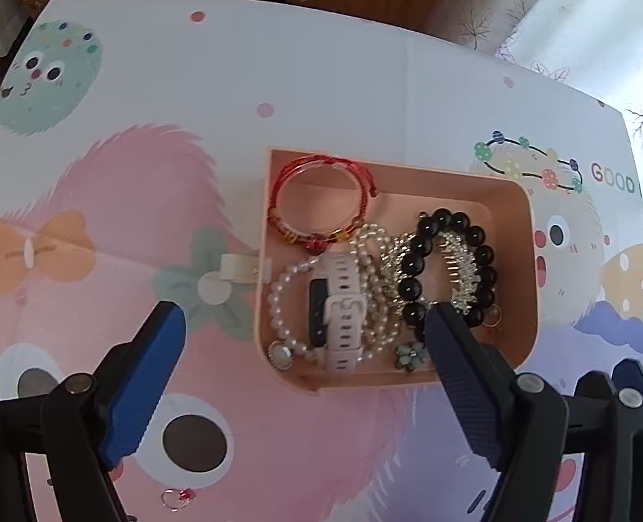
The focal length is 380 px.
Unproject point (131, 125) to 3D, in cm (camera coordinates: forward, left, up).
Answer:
(23.9, 13.8, 9.4)

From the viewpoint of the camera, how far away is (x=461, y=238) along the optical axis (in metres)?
0.256

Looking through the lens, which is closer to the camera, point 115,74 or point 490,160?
point 115,74

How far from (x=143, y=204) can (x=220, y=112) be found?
0.086 meters

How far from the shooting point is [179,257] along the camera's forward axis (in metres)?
0.233

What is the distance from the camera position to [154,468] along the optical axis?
207mm

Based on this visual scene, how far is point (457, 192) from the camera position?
256mm

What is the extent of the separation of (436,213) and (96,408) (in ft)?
0.758

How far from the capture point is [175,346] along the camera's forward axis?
110mm

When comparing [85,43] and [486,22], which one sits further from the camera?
[486,22]

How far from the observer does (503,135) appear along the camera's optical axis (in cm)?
29.3

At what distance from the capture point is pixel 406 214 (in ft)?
0.860

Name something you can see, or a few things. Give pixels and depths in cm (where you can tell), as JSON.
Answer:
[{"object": "pink tray", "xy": [519, 207], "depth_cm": 23.7}, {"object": "small red-and-silver trinket", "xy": [175, 498], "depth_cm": 20.6}, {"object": "black bead bracelet", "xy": [447, 269]}, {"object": "white-strapped watch", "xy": [345, 306], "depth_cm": 18.5}, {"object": "red cord bracelet", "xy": [317, 200]}, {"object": "tabletop", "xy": [317, 70], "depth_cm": 27.1}]

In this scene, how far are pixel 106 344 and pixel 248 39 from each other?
254mm

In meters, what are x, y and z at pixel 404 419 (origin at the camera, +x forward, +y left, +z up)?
(0.241, -0.056, -0.109)

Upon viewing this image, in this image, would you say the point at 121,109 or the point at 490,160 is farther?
the point at 490,160

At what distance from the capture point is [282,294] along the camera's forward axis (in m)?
0.237

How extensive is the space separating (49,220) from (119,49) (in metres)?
0.151
